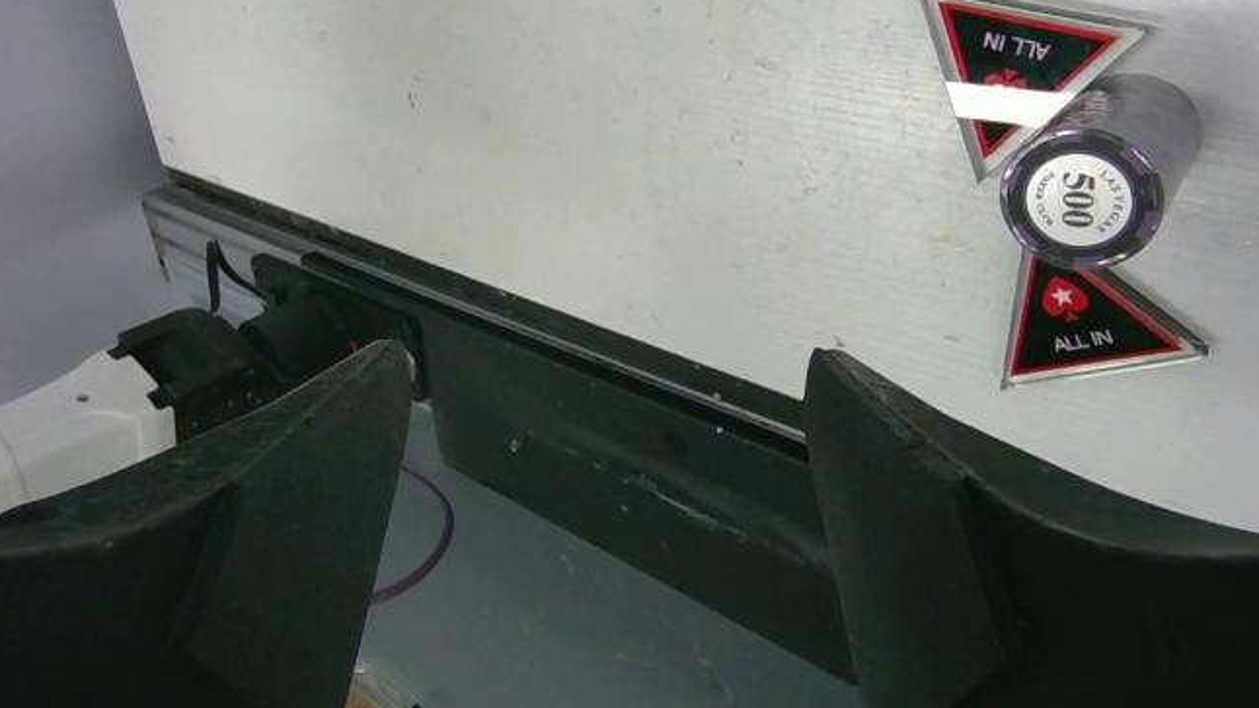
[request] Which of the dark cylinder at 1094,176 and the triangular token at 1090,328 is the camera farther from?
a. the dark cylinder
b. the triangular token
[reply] b.
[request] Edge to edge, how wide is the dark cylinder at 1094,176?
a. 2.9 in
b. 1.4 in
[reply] b.
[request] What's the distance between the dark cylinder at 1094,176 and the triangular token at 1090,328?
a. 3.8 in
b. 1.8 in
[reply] a.
